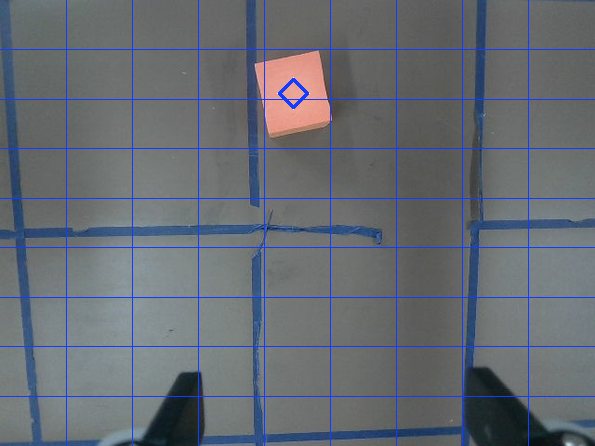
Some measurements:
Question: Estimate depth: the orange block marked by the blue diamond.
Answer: It's about 39.0 cm away.

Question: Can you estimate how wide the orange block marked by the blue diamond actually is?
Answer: About 5.9 cm, judging by the image.

